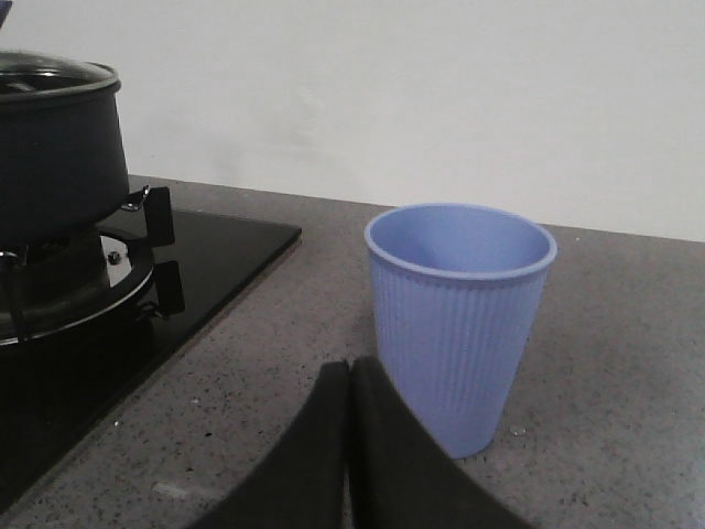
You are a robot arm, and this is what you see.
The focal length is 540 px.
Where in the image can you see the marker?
not in frame

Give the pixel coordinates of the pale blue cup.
(459, 320)

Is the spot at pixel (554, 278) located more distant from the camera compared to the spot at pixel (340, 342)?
yes

